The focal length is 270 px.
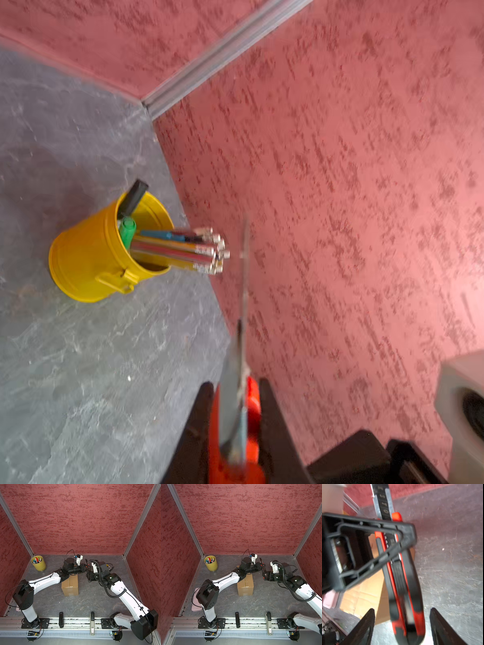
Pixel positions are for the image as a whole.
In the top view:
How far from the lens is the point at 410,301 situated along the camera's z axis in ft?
1.739

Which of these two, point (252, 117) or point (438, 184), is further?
point (252, 117)

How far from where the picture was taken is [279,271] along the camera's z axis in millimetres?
611

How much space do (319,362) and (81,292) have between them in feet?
1.655

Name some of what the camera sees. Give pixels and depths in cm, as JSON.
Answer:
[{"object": "red-and-black utility knife", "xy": [236, 419], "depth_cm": 6.8}, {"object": "green marker", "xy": [128, 231], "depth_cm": 26.0}]

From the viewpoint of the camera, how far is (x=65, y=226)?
33.8cm

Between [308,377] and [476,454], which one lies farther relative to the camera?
[308,377]

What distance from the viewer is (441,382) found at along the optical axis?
0.122 metres

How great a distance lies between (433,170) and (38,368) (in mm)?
627

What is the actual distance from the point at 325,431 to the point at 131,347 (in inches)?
19.98

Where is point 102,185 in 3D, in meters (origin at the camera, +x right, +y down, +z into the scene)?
(-0.216, -0.081, 0.415)

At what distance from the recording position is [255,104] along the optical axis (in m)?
0.576

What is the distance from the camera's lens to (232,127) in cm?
60.0

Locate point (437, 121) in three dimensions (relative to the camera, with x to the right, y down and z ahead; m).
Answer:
(0.333, -0.193, 0.476)

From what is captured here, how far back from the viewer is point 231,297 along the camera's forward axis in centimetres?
66.3

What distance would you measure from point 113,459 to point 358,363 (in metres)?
0.478

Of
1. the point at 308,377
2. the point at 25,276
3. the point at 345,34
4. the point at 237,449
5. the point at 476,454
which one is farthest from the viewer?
the point at 308,377

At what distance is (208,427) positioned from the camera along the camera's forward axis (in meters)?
0.073
